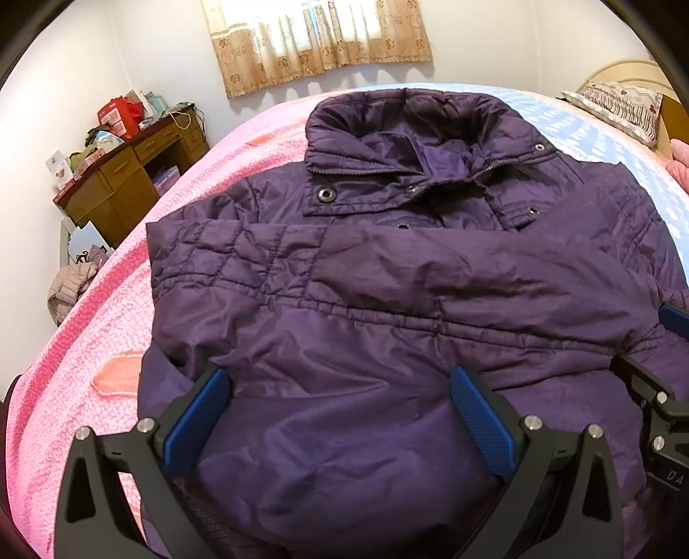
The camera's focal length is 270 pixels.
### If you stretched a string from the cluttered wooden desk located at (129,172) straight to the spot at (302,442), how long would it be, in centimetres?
In the real scene, the cluttered wooden desk located at (129,172) and the spot at (302,442) are separated by 161.2 centimetres, point to point.

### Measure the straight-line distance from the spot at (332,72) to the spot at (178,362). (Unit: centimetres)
The real-world distance between the spot at (332,72) and the spot at (178,362) is approximately 202.3 centimetres.

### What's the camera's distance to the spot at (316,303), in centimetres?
The spot at (316,303) has a depth from the camera of 12.3 centimetres.

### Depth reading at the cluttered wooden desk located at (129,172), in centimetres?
Looking through the camera, the cluttered wooden desk located at (129,172) is about 99.7 centimetres away.

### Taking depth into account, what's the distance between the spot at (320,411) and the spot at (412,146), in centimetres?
The real-world distance between the spot at (320,411) and the spot at (412,146) is approximately 21.9 centimetres.

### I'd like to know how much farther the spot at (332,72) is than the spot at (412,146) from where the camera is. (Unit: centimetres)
With the spot at (412,146) set to zero depth, the spot at (332,72) sits at 116.5 centimetres.

